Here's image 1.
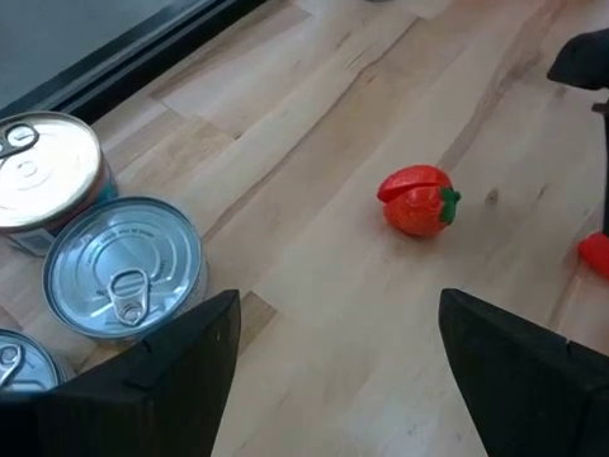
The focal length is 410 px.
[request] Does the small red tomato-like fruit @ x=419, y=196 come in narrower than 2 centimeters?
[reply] no
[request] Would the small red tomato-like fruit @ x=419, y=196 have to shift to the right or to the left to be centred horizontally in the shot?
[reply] left
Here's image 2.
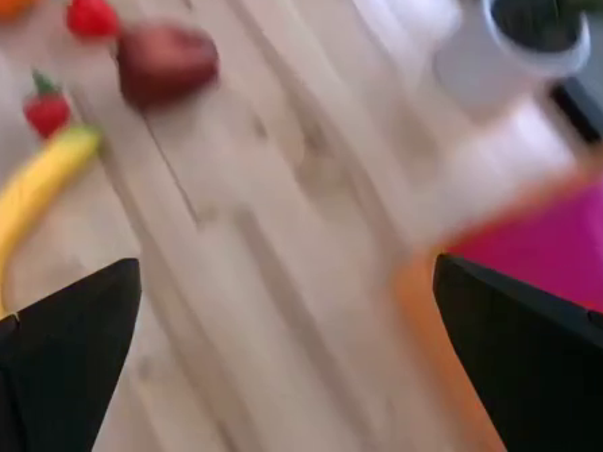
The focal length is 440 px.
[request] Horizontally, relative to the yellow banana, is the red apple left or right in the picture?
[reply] right
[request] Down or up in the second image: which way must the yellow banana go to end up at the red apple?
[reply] up
